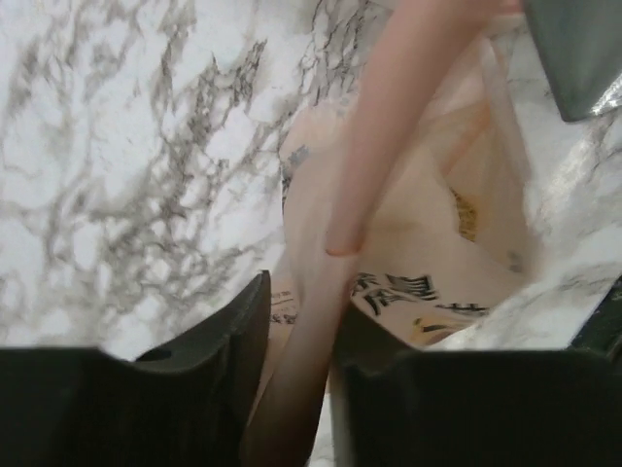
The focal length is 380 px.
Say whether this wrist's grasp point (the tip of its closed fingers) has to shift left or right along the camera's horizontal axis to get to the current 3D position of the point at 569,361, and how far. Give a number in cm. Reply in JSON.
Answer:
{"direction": "right", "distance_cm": 2.9}

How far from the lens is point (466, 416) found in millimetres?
30

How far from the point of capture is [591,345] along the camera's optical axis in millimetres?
315

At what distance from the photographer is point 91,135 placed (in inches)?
16.56

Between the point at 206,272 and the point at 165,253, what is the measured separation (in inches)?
2.03

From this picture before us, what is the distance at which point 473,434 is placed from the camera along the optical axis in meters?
0.030

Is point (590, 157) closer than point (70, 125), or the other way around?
point (590, 157)

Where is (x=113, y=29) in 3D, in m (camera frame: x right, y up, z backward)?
(-0.219, 0.227, -0.411)

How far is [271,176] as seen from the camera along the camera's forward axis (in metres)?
0.374

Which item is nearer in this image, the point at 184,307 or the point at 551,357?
the point at 551,357

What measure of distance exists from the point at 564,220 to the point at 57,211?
1.703 feet

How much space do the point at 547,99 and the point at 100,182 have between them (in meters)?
0.449

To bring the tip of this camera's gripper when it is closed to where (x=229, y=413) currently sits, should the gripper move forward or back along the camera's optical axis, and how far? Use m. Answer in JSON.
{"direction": "back", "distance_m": 0.071}

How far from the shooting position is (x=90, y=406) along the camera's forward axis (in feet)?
0.119

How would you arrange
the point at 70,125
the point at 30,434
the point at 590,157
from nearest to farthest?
the point at 30,434, the point at 590,157, the point at 70,125

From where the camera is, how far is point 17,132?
445 mm

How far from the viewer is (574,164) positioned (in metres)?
0.313

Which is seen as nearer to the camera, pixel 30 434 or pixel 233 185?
pixel 30 434

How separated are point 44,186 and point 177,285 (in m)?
0.206

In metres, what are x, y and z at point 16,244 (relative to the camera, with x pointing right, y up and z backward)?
(-0.356, -0.008, -0.450)

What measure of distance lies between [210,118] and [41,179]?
0.225m

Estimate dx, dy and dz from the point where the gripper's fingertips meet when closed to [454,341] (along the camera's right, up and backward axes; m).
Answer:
(0.132, -0.073, -0.188)

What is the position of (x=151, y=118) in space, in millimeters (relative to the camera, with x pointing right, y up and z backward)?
(-173, 128, -403)

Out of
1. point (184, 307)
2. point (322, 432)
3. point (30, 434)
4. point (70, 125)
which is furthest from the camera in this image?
point (70, 125)

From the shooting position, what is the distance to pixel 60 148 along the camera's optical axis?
43.1cm

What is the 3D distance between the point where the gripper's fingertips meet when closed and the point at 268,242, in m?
0.230
